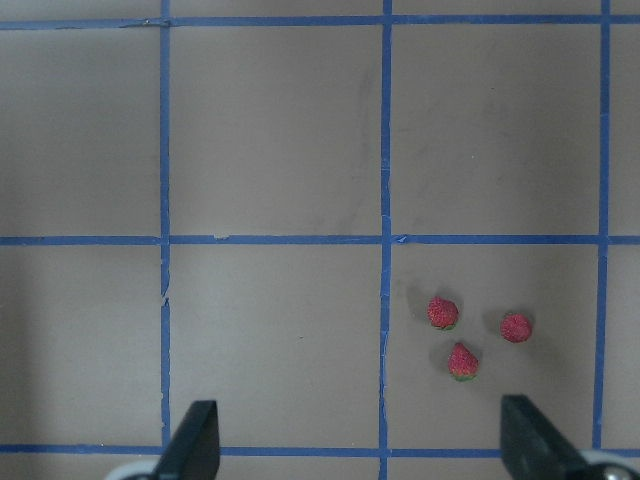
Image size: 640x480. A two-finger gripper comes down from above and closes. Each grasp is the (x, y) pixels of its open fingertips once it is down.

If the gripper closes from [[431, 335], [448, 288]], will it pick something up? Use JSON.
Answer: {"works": true}

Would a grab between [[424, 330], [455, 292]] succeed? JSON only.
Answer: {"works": true}

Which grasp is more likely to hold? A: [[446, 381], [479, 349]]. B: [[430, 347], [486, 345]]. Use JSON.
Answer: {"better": "A", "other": "slips"}

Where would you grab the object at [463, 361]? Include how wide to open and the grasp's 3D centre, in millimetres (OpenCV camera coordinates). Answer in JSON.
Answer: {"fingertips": [[441, 377], [477, 345]], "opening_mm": 52, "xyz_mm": [150, 131, 506]}

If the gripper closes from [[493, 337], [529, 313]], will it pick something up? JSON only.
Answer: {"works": true}

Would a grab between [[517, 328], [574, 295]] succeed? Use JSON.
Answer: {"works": false, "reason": "finger_hits_object"}

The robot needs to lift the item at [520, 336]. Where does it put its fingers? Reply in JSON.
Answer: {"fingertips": [[499, 346], [523, 305]]}

